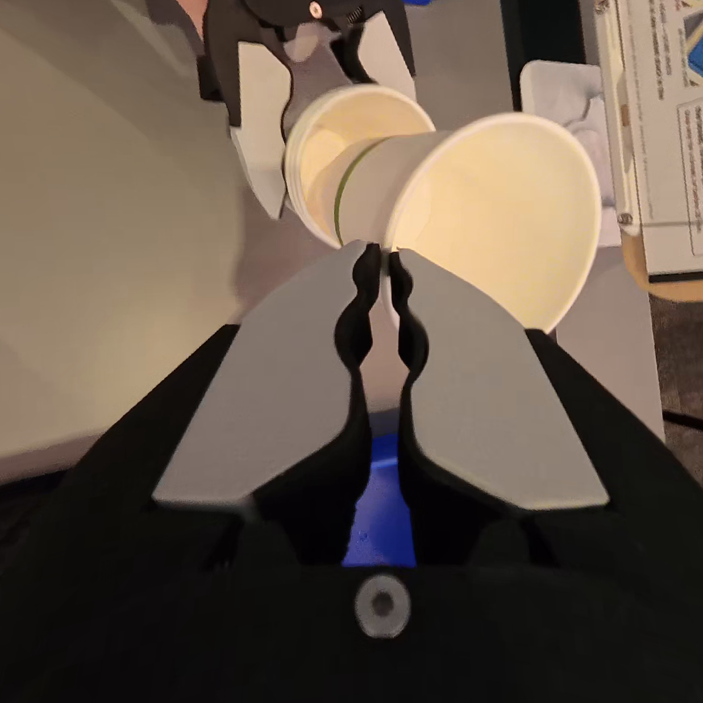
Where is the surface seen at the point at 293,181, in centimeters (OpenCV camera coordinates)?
(-3.0, -9.0, 22.8)

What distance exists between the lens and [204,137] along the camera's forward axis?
0.404 metres

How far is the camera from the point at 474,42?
0.463m

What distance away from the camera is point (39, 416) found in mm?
400

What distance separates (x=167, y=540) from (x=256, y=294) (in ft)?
1.263

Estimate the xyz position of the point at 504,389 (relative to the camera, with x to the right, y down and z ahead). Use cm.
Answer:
(2.7, 0.6, 8.1)

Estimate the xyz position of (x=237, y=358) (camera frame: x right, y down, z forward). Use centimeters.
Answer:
(-2.1, 0.0, 8.9)

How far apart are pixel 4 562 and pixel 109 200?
0.288 meters

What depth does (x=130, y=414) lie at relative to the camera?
8.0 centimetres

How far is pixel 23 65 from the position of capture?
0.361m

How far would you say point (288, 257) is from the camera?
17.25 inches

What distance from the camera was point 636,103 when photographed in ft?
1.159

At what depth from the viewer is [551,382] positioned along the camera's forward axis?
0.081m

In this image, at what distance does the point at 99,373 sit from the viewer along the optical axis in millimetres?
408

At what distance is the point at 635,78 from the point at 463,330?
41.2 cm
